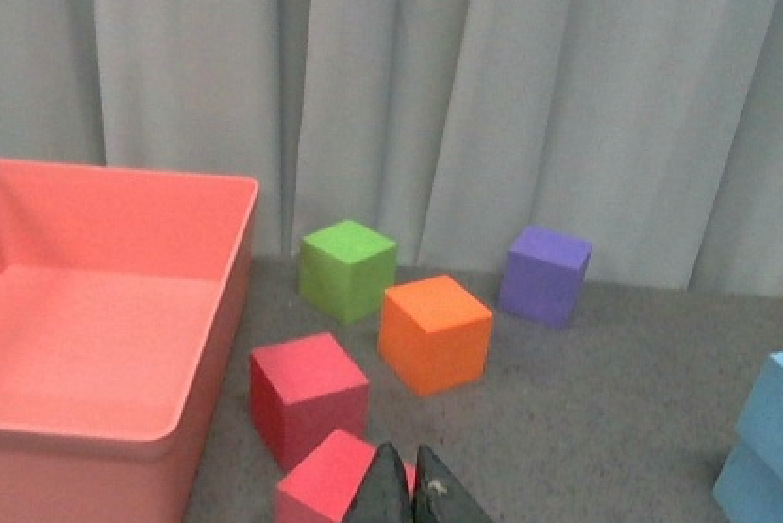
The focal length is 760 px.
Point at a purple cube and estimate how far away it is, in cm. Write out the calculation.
Pixel: (546, 261)
Edges: (530, 317), (557, 232)
Span in pixels = sqrt((557 - 530)^2 + (317 - 232)^2) = 89 px
Physical span ≈ 7.9 cm
Depth = focal length * physical span / span in pixels = 760 * 7.9 / 89 = 67.5 cm
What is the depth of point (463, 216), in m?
0.710
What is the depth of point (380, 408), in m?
0.553
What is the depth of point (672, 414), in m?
0.567
